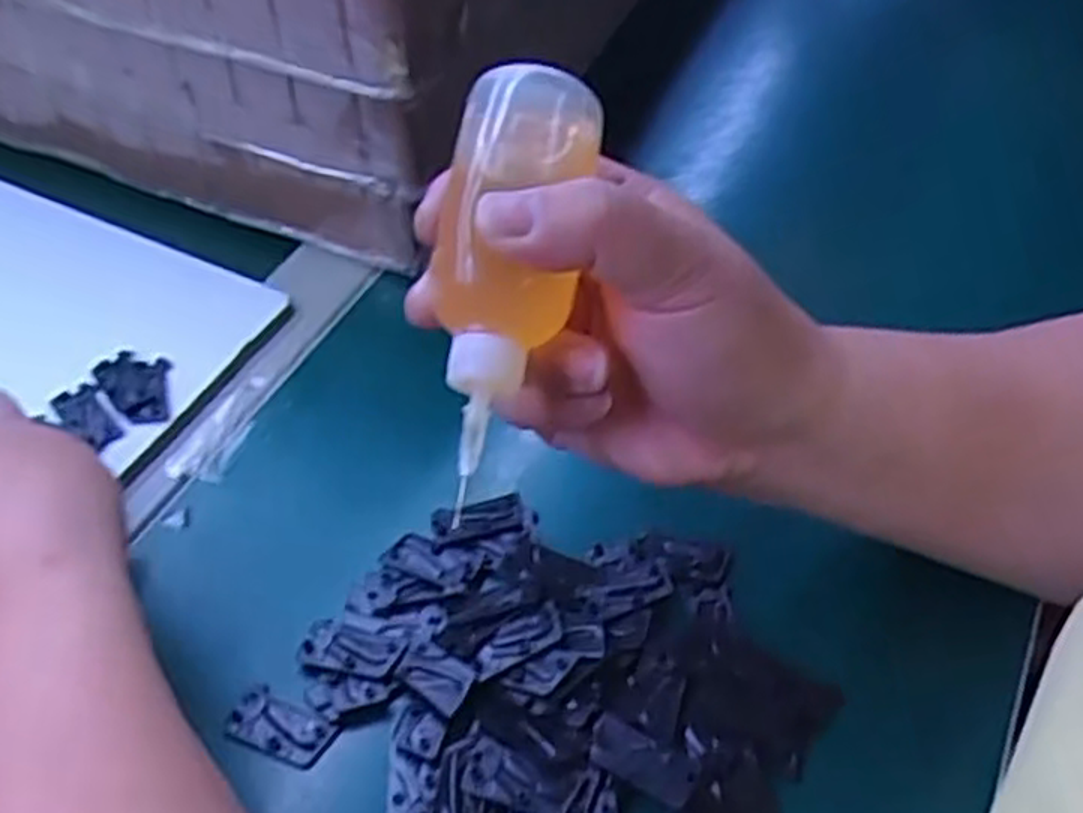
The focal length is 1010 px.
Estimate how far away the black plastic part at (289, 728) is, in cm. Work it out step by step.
Edges: (235, 705), (324, 752)
Real size ~ 3.3 cm
Apparent size = sqrt((324 - 235)**2 + (752 - 705)**2) = 101 px
Distance from the camera = focal length * real size / apparent size = 1010 * 3.3 / 101 = 33.0 cm
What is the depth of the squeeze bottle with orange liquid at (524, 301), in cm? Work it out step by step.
Edges: (531, 64), (457, 527)
Real size ~ 12.5 cm
Apparent size = sqrt((531 - 457)**2 + (527 - 64)**2) = 469 px
Distance from the camera = focal length * real size / apparent size = 1010 * 12.5 / 469 = 26.9 cm
